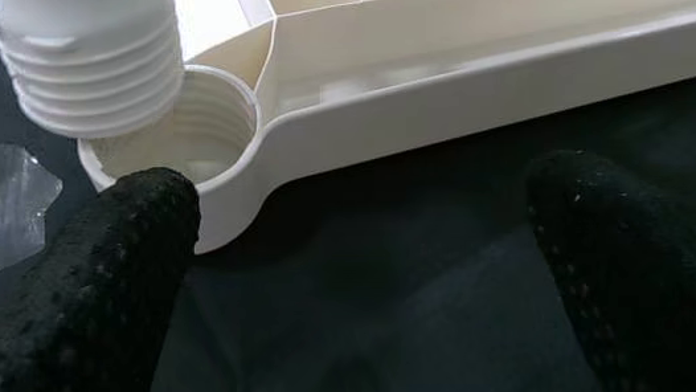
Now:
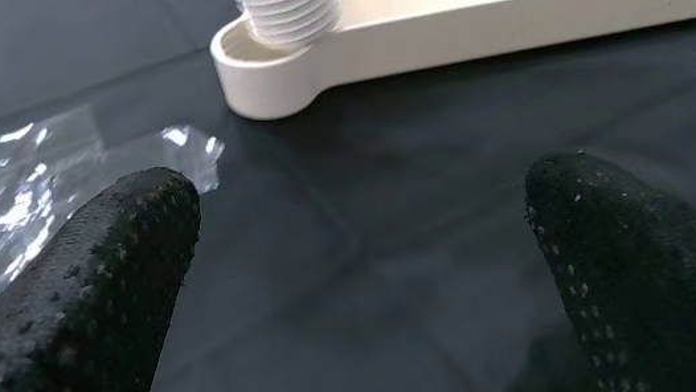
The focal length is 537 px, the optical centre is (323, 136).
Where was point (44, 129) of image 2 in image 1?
out of view
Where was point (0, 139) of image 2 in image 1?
out of view
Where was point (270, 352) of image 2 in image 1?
out of view
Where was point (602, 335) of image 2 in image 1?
on the gripper
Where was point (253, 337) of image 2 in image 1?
out of view
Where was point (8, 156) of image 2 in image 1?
out of view
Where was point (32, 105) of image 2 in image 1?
out of view
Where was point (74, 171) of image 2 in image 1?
out of view
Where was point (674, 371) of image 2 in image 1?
on the gripper
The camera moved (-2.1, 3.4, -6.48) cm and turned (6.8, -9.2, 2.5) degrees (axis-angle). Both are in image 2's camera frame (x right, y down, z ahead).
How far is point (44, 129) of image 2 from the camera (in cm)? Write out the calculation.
Same point in image 1: out of view, so can't triangulate
Estimated depth ≈ 28.3 cm
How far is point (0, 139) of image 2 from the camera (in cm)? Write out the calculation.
Same point in image 1: out of view, so can't triangulate
Estimated depth ≈ 28.0 cm
